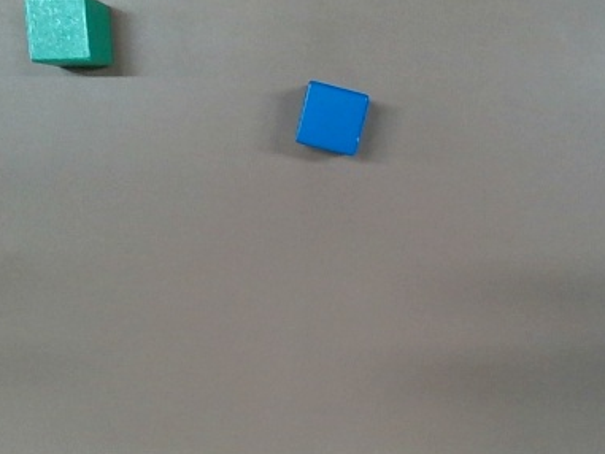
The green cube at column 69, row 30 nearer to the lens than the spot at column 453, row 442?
Yes
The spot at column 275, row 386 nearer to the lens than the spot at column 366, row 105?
No
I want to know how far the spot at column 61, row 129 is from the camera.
Looking through the camera, the spot at column 61, row 129 is about 56.0 centimeters away.
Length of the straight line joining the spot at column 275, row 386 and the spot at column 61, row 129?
The estimated distance from the spot at column 61, row 129 to the spot at column 275, row 386 is 30.8 centimeters.
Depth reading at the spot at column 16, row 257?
As far as I can tell, the spot at column 16, row 257 is 58.3 centimeters from the camera.
